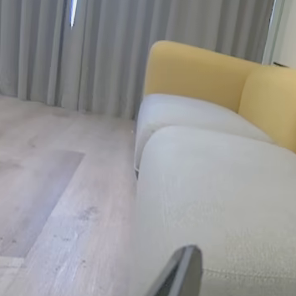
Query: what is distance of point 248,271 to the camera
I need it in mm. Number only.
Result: 524
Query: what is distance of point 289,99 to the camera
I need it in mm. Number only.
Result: 1827
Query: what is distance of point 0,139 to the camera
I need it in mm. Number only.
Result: 2351
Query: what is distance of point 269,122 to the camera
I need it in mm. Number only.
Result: 2015
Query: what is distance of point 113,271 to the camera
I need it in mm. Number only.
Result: 1154
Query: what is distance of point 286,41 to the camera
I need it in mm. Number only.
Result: 3005
